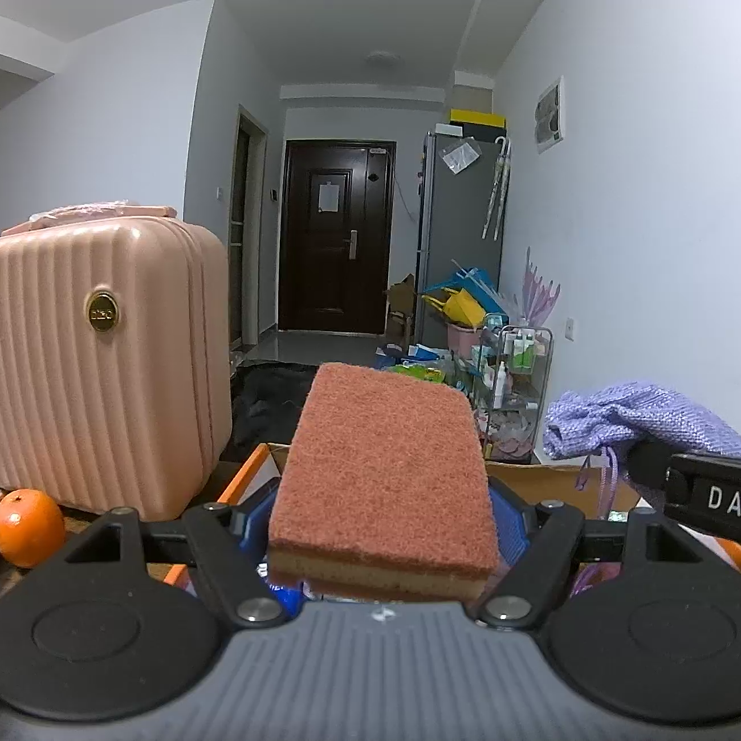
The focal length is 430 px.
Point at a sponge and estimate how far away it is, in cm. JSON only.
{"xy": [382, 508], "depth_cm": 12.0}
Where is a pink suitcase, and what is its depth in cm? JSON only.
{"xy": [81, 330], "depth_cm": 23.1}
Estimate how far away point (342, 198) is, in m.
4.212
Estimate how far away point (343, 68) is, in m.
3.206
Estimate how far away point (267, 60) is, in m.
2.942
